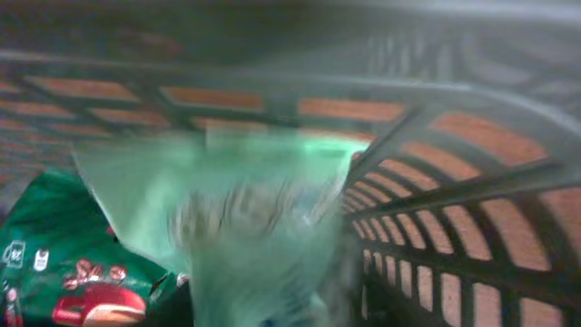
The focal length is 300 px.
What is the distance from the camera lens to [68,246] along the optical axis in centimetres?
20.1

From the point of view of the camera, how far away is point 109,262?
7.70 inches

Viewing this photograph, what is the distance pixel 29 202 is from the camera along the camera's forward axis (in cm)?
22.5

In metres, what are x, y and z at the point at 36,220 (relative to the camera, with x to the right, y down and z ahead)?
(-0.185, 0.043, 0.215)

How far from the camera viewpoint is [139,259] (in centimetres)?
19.6

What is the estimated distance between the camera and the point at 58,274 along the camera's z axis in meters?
0.20

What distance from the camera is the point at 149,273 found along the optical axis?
195mm

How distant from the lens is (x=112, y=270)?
19.4 cm

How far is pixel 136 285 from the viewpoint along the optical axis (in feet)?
0.64

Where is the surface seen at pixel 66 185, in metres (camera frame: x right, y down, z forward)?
(-0.185, 0.019, 0.244)

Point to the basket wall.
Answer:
(472, 192)
